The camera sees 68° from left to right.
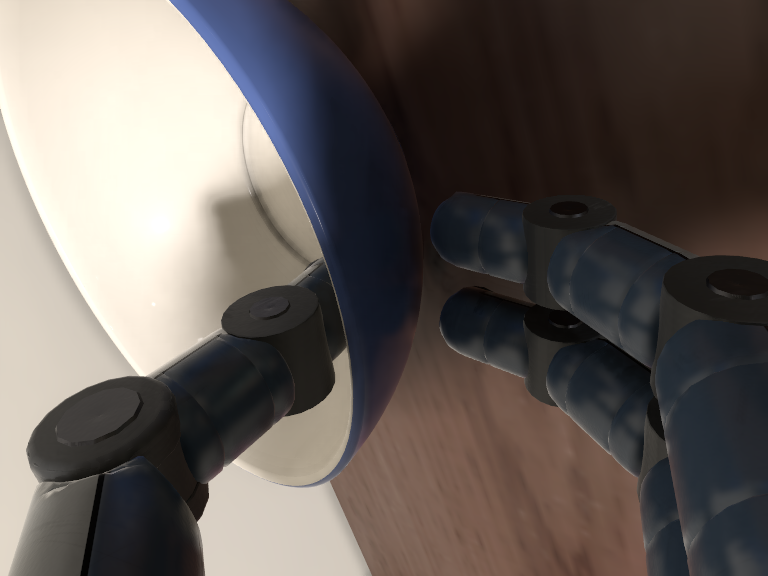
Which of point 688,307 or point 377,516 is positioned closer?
point 688,307

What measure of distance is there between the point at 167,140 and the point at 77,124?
28 millimetres

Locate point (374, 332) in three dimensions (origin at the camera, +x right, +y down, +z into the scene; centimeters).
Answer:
(-0.2, 0.8, 10.9)

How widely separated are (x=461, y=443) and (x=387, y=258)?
12.6cm

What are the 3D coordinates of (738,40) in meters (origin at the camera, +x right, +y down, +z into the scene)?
(0.064, -0.045, 0.103)

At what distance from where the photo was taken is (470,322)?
12.2 cm

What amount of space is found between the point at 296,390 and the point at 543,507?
5.23 inches

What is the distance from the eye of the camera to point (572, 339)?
0.351ft

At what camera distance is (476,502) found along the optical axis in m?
0.226

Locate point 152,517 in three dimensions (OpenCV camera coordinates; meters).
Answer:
(-0.028, 0.027, 0.068)

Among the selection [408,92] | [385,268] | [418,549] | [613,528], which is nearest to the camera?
[385,268]

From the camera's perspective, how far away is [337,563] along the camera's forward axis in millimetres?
318

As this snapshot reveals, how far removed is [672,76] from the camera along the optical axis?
0.370 ft

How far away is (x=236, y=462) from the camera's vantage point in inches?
7.11

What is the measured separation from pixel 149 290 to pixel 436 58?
0.136 metres

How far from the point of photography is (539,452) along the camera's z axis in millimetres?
189

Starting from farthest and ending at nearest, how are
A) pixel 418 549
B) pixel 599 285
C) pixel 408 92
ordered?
pixel 418 549 > pixel 408 92 > pixel 599 285

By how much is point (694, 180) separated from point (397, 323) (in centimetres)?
6.9

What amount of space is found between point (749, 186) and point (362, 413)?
8.9cm

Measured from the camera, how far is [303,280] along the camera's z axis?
115 millimetres

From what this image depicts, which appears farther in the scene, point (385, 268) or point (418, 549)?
point (418, 549)

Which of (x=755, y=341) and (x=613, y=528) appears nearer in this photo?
(x=755, y=341)

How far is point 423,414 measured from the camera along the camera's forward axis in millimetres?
222
